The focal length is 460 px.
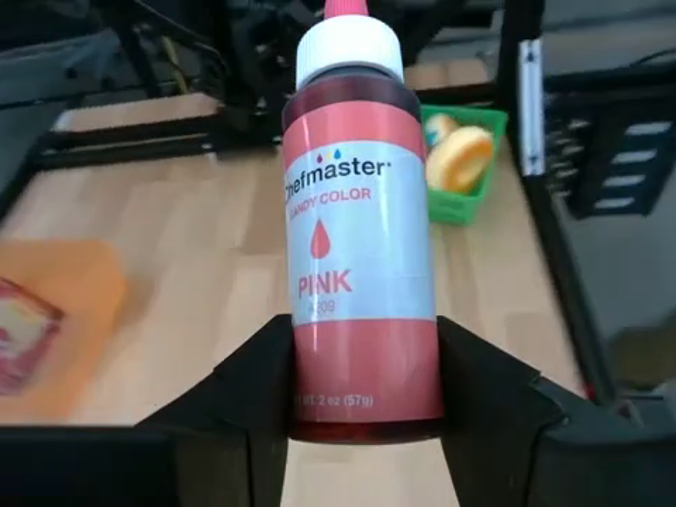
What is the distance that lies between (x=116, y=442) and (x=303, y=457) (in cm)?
38.7

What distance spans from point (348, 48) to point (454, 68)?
695 millimetres

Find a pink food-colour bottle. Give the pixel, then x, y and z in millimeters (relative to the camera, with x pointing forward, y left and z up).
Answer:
(355, 241), at (90, -3, 2)

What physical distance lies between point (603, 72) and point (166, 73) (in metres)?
2.190

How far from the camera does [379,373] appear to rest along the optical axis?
0.084 metres

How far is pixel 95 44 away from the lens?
3.140 meters

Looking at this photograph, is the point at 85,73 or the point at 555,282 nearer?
the point at 555,282

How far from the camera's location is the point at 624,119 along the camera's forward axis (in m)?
0.608

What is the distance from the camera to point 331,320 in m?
0.087

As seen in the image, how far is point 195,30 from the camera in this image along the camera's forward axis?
564mm

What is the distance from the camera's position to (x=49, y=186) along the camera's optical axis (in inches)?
27.42

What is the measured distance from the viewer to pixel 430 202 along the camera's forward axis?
0.503 metres

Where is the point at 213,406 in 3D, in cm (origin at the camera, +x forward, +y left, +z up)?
(6.3, 1.8, -2.1)

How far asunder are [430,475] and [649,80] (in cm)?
58.7

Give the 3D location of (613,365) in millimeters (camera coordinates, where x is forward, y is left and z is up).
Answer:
(403, -239, -97)

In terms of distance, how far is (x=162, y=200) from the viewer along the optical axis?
2.077 feet

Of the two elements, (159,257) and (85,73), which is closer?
(159,257)
